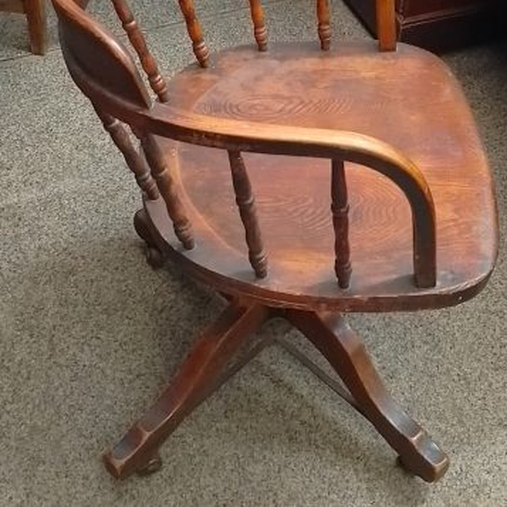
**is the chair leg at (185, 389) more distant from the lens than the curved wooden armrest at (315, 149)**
Yes

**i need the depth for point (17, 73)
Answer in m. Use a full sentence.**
From where the picture was taken, point (17, 73) is about 2.821 m away.

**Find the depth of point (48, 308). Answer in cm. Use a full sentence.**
The depth of point (48, 308) is 235.8 cm.

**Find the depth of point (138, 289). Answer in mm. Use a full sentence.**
From where the picture was taken, point (138, 289) is about 2402 mm away.

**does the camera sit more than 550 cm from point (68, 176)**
No

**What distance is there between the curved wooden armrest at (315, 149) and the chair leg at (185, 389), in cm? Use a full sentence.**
The vector from the curved wooden armrest at (315, 149) to the chair leg at (185, 389) has a length of 57.8 cm.

